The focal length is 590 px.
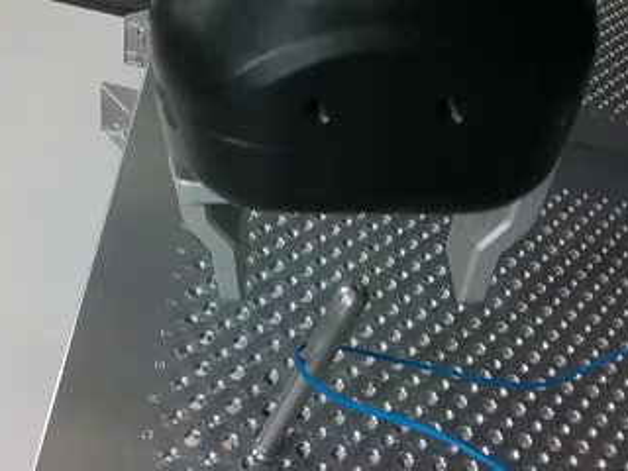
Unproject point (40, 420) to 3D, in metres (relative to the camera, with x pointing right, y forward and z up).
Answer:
(-0.139, 0.300, -0.094)

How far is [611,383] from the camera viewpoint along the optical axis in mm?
409

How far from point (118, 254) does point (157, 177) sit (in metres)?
0.07

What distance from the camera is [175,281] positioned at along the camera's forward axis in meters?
0.37

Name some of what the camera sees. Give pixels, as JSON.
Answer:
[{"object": "upright post", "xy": [303, 387]}]

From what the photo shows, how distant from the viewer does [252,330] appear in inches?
14.23

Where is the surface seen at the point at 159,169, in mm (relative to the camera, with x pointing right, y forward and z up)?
(-108, 418, 46)

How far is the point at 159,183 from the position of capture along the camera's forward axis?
41.0 cm

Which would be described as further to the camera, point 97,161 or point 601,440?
point 97,161

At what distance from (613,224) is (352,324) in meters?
0.39

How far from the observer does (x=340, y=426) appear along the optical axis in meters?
0.34

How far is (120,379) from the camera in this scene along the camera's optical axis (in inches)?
12.62

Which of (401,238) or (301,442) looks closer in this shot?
(301,442)

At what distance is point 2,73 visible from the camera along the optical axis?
0.46m

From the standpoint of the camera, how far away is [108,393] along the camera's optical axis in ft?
1.03

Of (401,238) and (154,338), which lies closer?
(154,338)

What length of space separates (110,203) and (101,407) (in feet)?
0.46

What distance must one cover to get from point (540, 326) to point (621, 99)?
35.2 centimetres
